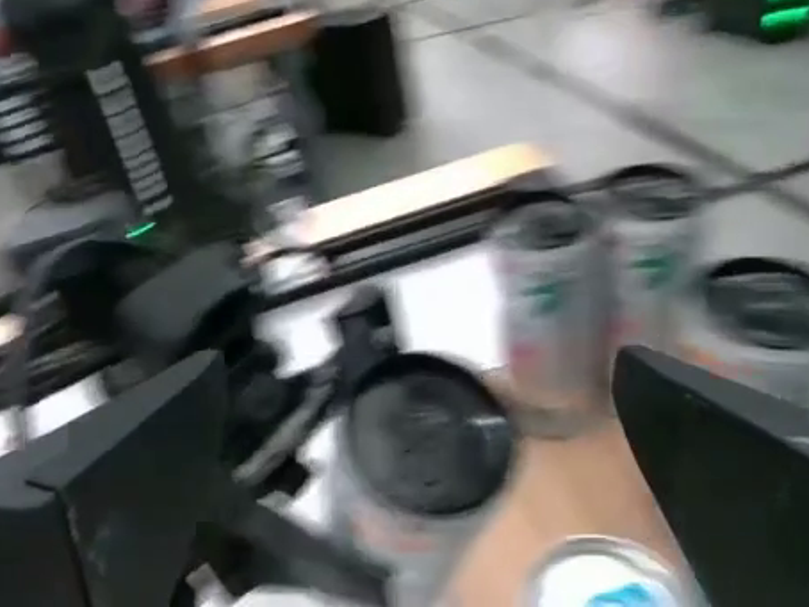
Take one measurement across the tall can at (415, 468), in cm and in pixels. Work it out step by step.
Real size ≈ 6.5 cm
Endpoints: (372, 556), (464, 371)
Size in the image = √((464 - 372)² + (556 - 371)²) = 207 px
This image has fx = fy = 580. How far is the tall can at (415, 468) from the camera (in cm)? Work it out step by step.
Depth = focal length · real size / size in the image = 580 · 6.5 / 207 = 18.2 cm
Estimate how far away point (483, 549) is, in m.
0.33
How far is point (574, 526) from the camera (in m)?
0.33
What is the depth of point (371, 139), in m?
2.65
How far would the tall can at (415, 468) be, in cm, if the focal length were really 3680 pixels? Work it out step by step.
Depth = focal length · real size / size in the image = 3680 · 6.5 / 207 = 115.6 cm
